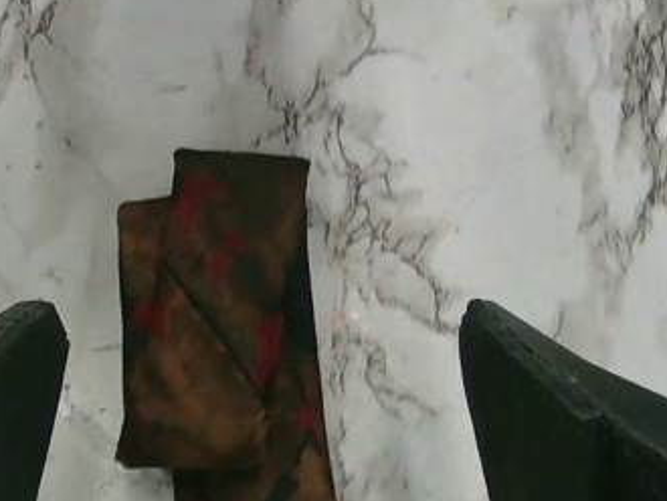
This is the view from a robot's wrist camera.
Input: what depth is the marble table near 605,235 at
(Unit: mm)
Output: 240 millimetres
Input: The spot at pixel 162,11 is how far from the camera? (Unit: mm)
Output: 263 millimetres
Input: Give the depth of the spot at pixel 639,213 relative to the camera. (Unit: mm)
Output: 243 millimetres
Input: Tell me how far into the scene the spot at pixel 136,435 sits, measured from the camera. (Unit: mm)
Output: 182 millimetres
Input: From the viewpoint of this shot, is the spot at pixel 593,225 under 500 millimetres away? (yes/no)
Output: Yes
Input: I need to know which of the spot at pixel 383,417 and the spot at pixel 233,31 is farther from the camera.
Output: The spot at pixel 233,31
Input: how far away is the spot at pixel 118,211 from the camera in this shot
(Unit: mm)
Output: 222 millimetres
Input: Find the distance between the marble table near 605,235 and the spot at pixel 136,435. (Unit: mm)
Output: 147 millimetres
